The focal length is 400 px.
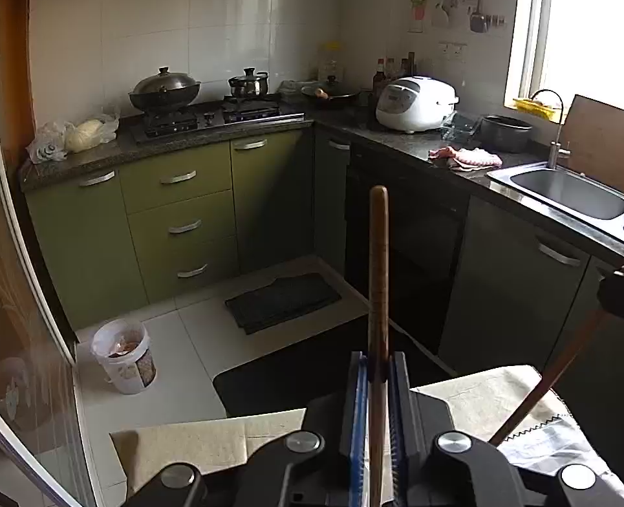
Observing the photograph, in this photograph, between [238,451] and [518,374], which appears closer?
[238,451]

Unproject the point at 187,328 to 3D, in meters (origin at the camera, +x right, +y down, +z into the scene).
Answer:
(-0.564, 0.329, 1.709)

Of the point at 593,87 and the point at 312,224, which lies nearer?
the point at 593,87

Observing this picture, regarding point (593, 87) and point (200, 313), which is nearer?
point (593, 87)

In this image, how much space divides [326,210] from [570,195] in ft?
3.496

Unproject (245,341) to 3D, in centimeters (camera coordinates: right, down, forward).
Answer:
(-28.7, 36.5, 164.3)

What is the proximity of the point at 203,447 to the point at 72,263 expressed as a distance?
1311mm

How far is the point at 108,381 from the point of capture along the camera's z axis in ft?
4.711

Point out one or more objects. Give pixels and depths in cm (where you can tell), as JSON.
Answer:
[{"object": "brown wooden chopstick", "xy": [378, 283]}, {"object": "rice cooker", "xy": [418, 103], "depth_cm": 139.6}, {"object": "white bucket", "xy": [124, 356], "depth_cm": 128.2}, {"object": "double sink", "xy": [623, 207]}]

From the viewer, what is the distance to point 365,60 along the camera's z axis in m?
1.950

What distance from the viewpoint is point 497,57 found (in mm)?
1391

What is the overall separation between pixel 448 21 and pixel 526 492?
1.927m

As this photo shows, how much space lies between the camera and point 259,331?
5.572ft

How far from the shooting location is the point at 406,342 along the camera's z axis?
1.544 meters

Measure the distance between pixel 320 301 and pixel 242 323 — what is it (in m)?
0.374

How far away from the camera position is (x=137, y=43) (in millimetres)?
1620

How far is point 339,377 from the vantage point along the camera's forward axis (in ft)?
4.740

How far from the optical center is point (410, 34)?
173.2 centimetres
